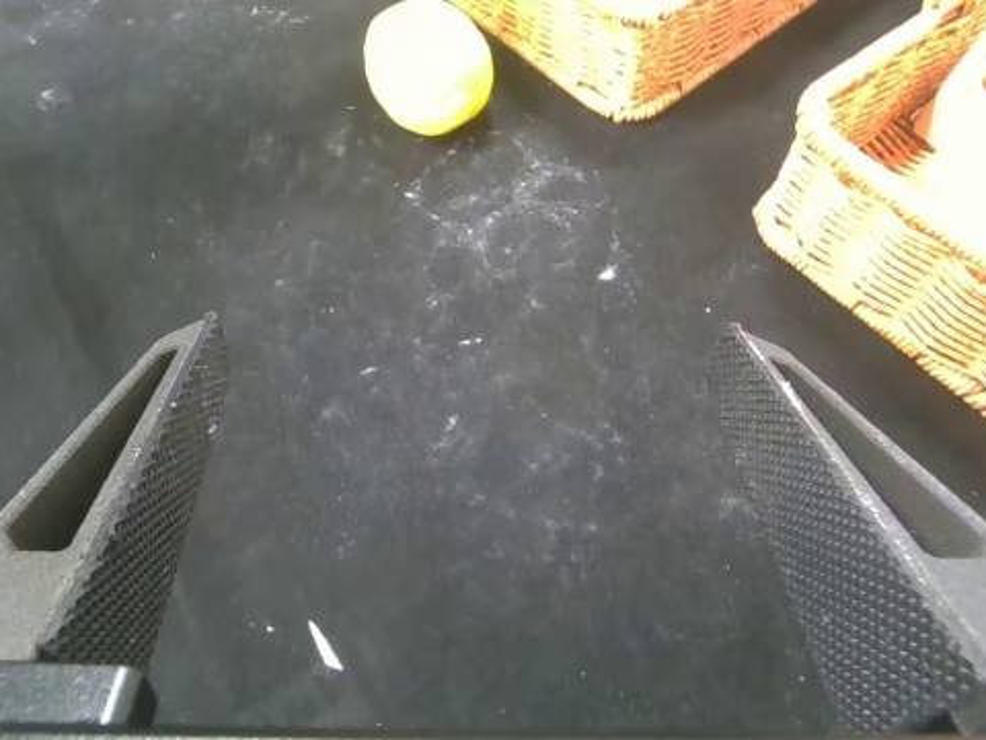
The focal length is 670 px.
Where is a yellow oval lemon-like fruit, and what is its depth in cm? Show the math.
Position in the image: (426, 44)
Opposite edges: (366, 67), (491, 67)
Span in the image = 491 - 366 = 125 px
True span ~ 6.9 cm
Distance from the camera = focal length * true span / span in the image = 670 * 6.9 / 125 = 37.0 cm
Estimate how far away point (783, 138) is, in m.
0.34
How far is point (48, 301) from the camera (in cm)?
37.7
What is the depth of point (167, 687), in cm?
27.4
